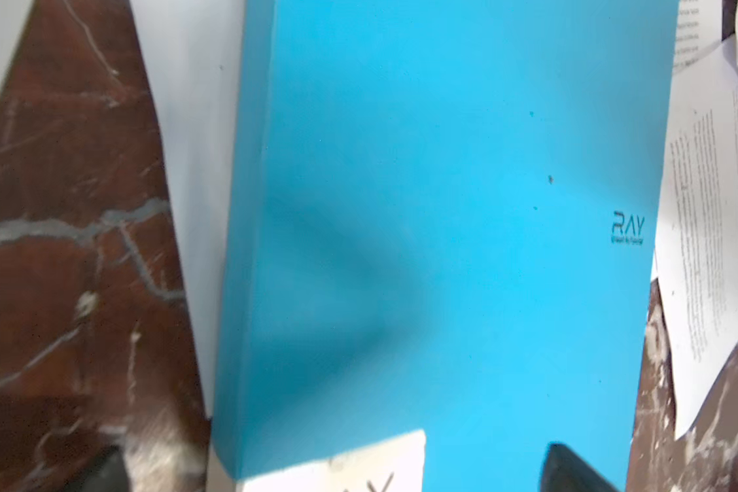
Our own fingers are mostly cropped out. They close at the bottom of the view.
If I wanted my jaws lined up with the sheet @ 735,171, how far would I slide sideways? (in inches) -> 11.1 in to the right.
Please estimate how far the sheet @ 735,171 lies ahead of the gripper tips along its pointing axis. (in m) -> 0.220 m.
